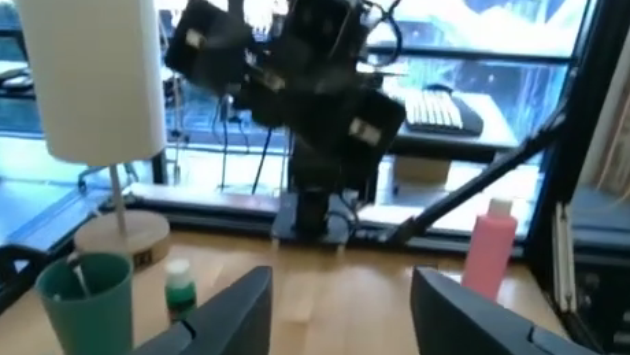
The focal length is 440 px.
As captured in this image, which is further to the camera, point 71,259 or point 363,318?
point 363,318

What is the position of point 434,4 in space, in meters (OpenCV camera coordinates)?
(0.835, -1.203, 3.215)

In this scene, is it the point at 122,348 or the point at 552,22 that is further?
the point at 552,22

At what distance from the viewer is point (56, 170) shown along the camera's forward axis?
3.103m

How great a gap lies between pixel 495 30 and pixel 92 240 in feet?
10.622

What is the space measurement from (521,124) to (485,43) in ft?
2.201

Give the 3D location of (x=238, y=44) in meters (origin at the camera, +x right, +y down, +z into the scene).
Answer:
(-0.057, -0.098, 0.335)

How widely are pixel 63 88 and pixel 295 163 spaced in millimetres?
320

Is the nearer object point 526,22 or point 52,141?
point 52,141

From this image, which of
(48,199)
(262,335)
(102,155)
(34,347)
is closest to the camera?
(262,335)

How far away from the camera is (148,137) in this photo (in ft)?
1.904

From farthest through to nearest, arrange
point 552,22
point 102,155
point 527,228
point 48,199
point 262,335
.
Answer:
point 552,22 → point 48,199 → point 527,228 → point 102,155 → point 262,335

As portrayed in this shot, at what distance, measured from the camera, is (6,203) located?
259.5 centimetres

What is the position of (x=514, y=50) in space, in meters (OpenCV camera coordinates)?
(1.412, -0.900, 3.255)

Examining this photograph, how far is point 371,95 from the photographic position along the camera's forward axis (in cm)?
33.5

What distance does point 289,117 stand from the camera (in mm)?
342

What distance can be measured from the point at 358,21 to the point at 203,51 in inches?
4.79

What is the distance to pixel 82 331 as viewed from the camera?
392 mm

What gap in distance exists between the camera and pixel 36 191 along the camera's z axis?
2.782m

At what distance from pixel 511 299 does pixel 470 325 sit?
619 mm

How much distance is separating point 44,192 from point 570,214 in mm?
2988

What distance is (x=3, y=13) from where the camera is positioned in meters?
3.167

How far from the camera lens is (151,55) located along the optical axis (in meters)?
0.555
